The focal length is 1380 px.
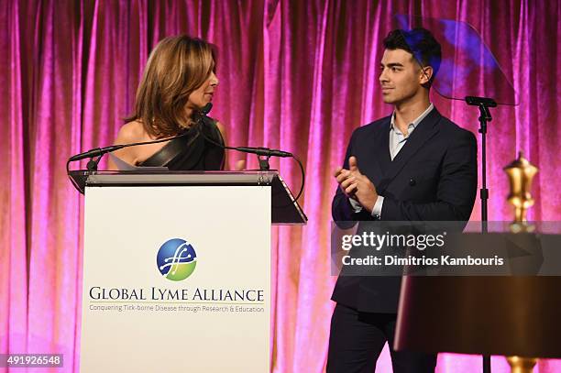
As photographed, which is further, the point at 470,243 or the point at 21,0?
the point at 21,0

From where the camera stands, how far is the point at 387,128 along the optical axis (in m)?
4.80

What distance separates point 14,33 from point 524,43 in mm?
2871

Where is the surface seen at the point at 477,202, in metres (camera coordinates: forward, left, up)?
(7.64, -1.09, -0.09)

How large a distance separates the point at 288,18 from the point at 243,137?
2.33ft

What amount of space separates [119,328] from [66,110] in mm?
4824

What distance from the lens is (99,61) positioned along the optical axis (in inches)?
313

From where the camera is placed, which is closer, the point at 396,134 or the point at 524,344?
the point at 524,344

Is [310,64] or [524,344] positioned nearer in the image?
[524,344]

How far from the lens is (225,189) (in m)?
3.27

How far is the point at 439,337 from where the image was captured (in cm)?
150

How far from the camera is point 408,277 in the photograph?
1.73 metres

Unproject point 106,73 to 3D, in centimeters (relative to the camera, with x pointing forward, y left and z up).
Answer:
(790, 99, 65)

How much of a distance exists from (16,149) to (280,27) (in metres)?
1.65

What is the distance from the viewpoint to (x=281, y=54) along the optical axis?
25.6 ft

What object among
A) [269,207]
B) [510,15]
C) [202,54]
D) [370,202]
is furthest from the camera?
[510,15]

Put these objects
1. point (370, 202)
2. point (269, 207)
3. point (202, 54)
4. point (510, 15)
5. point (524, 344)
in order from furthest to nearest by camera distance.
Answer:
point (510, 15) → point (202, 54) → point (370, 202) → point (269, 207) → point (524, 344)

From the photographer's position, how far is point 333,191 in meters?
7.79

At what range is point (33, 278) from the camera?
779 centimetres

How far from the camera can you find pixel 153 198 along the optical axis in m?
3.30

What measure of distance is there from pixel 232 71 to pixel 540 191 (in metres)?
1.85

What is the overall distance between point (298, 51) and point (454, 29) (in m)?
3.38

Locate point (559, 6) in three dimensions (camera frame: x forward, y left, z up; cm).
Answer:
(755, -153, 98)
